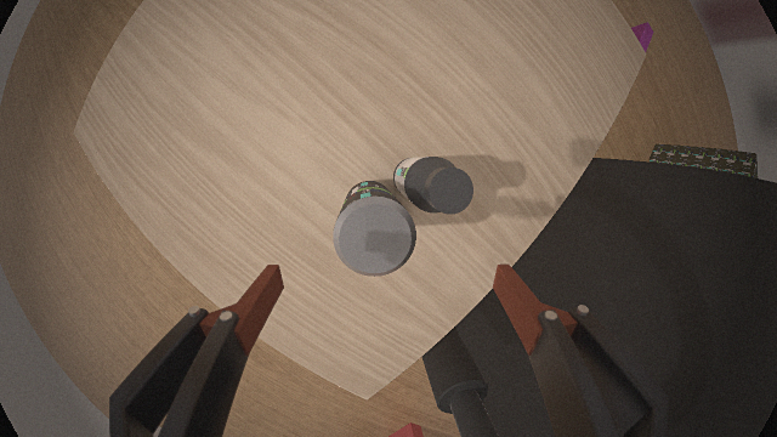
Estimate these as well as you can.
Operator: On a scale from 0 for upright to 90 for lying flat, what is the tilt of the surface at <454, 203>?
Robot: 90 deg
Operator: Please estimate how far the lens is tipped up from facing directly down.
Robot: 14 deg
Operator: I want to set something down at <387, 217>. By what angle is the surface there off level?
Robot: 0 deg
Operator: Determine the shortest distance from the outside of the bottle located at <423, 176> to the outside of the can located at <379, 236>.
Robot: 0.3 inches
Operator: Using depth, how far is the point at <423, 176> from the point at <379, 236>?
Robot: 2.1 inches
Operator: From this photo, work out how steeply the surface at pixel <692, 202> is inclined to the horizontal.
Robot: 90 deg
